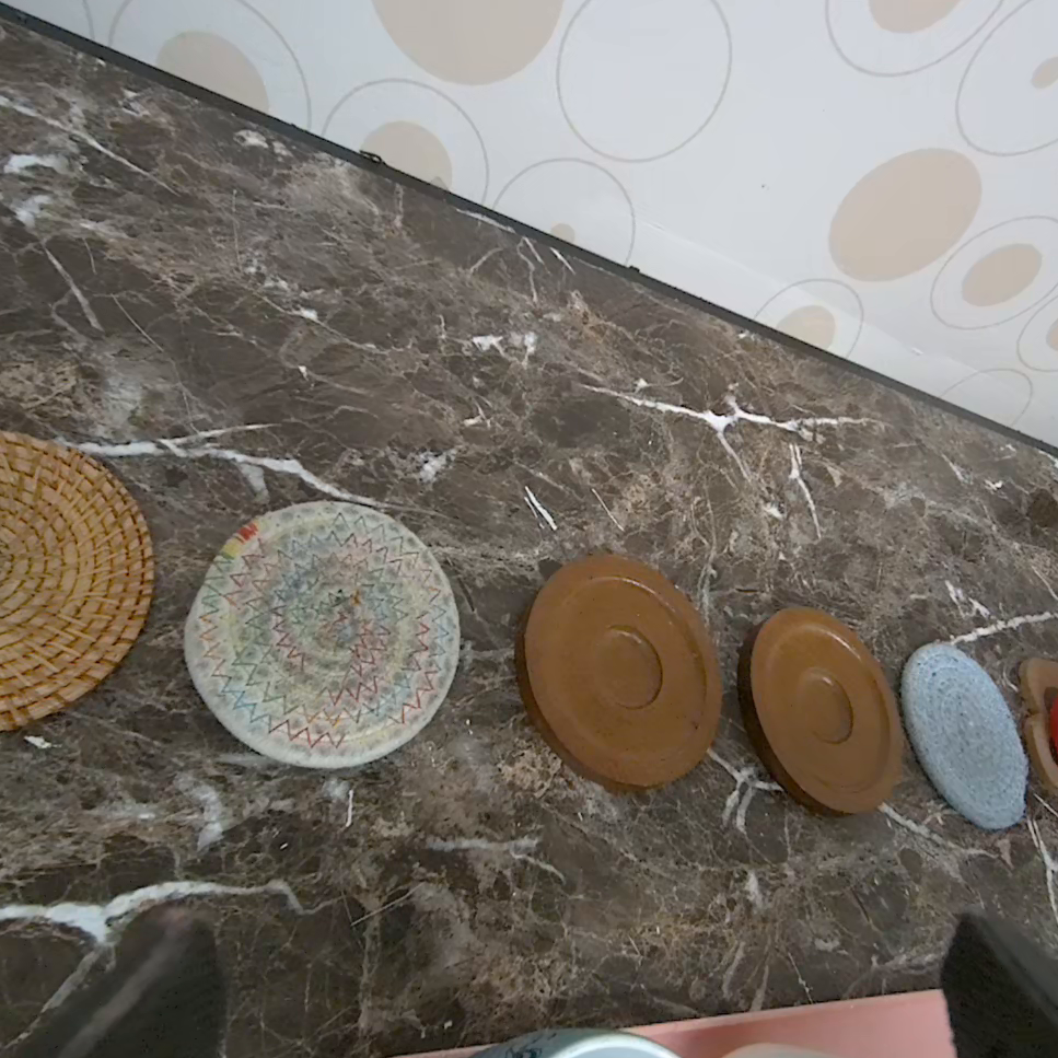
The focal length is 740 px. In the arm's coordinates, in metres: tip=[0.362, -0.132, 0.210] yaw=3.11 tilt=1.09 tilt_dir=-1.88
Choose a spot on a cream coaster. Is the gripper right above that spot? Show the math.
Cream coaster: pixel (323, 634)
Where the gripper would land: (293, 1017)
Gap right in the picture ≈ -0.014 m (measured parallel to the ground, though from here the point appears right of the landing spot)
Gap up in the picture ≈ 0.123 m
Picture right, in the arm's axes = (cos(yaw), sin(yaw)) = (cos(3.11), sin(3.11)) = (-1.000, 0.032)
Picture up, in the arm's axes = (-sin(yaw), cos(yaw)) = (-0.032, -1.000)
Move = gap right * picture right + gap up * picture up = -0.014 * (-1.000, 0.032) + 0.123 * (-0.032, -1.000) = (0.010, -0.123) m
New position = tip + move = (0.362, -0.132) + (0.010, -0.123) = (0.372, -0.255) m
Distance to move = sqrt(0.010^2 + (-0.123)^2) = 0.123 m
Lined up (within 0.02 m)? 0.123 >= 0.02, so no
